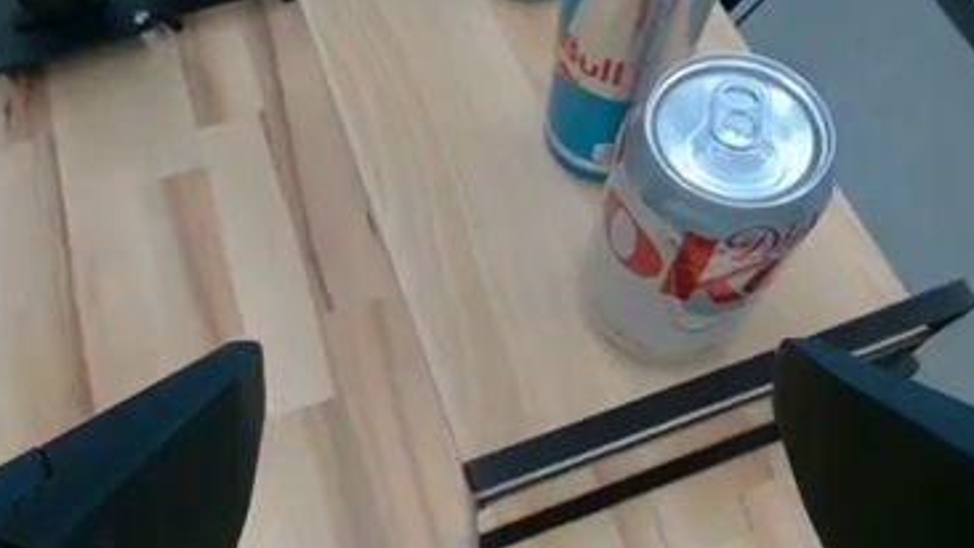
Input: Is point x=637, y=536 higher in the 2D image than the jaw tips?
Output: No.
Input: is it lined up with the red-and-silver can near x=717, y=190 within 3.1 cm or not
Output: no
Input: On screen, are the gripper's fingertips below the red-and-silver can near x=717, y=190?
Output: Yes.
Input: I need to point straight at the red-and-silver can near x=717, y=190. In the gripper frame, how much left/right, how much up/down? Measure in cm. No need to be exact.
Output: It's 7 cm to the right and 2 cm down.
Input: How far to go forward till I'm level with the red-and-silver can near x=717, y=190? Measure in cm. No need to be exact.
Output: 14 cm ahead.
